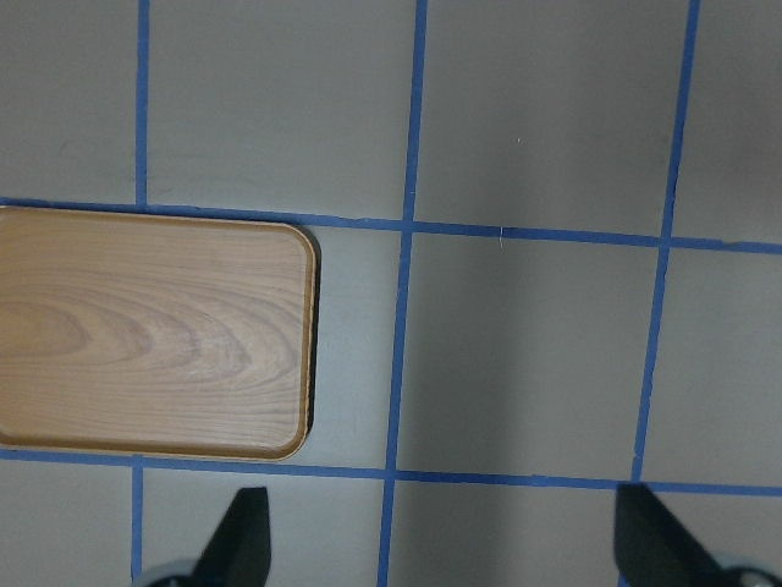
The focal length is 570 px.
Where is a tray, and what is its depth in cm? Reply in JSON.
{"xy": [155, 333], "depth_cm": 52.3}
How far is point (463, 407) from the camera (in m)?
0.542
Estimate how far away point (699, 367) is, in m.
0.543
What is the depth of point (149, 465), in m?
0.540
